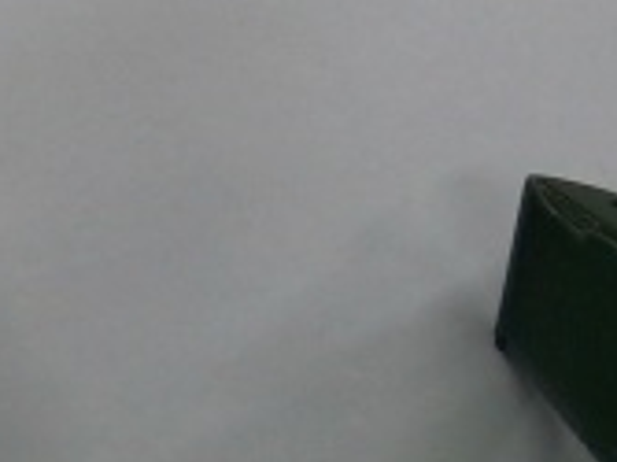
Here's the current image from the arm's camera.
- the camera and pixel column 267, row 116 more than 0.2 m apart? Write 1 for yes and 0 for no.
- 0
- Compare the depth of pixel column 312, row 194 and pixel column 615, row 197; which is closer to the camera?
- Pixel column 615, row 197
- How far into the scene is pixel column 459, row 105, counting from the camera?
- 0.129 m
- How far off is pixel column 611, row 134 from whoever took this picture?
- 0.131 m
